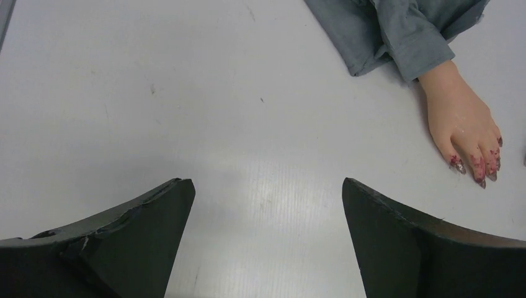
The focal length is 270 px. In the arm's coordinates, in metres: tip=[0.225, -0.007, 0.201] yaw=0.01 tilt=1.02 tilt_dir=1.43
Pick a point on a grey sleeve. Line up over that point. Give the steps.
Grey sleeve: pixel (419, 49)
Spot straight below the gripper: (229, 185)
Gap right in the image ≈ 0.236 m
Gap up in the image ≈ 0.177 m
Image right, in the arm's axes = (cos(yaw), sin(yaw)) = (cos(0.01), sin(0.01)) = (1.000, 0.010)
Image up, in the arm's axes = (-sin(yaw), cos(yaw)) = (-0.010, 1.000)
Move = gap right * image right + gap up * image up = 0.236 * (1.000, 0.010) + 0.177 * (-0.010, 1.000) = (0.234, 0.179) m
Target = tip + move = (0.225, -0.007) + (0.234, 0.179) = (0.459, 0.172) m
Distance to move = sqrt(0.234^2 + 0.179^2) = 0.295 m
Lined up already (within 0.02 m)? 0.295 >= 0.02, so no
